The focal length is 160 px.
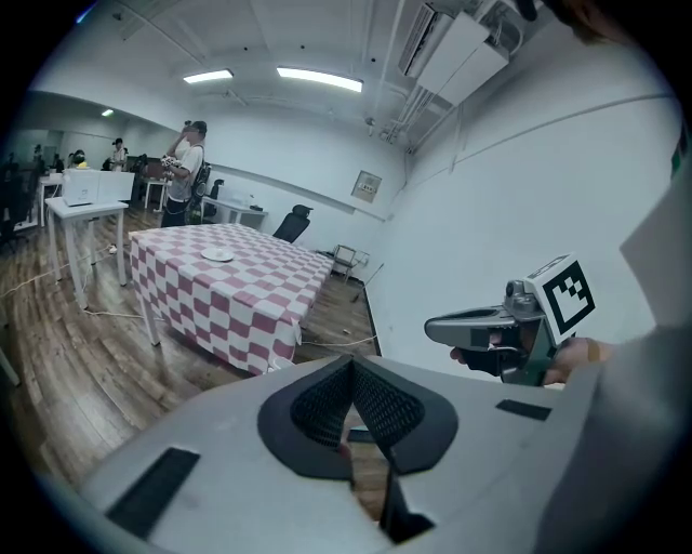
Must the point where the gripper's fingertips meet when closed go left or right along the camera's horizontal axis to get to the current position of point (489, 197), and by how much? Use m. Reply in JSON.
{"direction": "right", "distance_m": 0.921}

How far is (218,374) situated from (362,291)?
2.625 m

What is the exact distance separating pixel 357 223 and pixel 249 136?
3.013 metres

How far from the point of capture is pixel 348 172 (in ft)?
9.538

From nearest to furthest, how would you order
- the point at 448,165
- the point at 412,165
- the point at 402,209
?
the point at 448,165 < the point at 402,209 < the point at 412,165

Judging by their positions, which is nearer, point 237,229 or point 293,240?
point 237,229

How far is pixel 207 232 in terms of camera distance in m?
0.843

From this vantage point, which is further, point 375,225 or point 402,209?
point 375,225

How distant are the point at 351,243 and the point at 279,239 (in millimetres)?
2161

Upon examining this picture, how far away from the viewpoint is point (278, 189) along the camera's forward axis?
115.91 inches

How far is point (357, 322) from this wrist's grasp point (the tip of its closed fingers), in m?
2.029

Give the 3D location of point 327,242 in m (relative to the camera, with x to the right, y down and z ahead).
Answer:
(-0.474, -0.709, 3.348)

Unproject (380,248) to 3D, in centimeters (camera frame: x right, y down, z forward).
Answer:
(57.2, -54.3, 304.6)

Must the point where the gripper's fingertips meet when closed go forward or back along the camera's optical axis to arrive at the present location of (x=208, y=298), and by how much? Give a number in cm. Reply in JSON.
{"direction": "forward", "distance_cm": 35.6}

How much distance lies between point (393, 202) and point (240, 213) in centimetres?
285.9

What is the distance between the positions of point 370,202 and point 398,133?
1450mm

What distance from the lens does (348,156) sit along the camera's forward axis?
2.799 meters

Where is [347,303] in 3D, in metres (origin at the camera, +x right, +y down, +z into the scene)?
(-0.034, 0.407, 2.473)

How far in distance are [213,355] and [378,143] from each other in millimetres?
4022

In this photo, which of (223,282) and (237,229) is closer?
(223,282)

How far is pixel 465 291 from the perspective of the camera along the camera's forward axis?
0.869 meters

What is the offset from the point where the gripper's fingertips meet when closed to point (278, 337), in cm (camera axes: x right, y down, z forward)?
(-24.4, 14.6, 38.9)

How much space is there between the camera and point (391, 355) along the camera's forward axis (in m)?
1.367

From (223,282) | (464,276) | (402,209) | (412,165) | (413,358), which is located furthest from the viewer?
(412,165)

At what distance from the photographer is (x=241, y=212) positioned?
2.368 m

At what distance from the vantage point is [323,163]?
2.820m

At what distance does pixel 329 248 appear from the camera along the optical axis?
3.384m
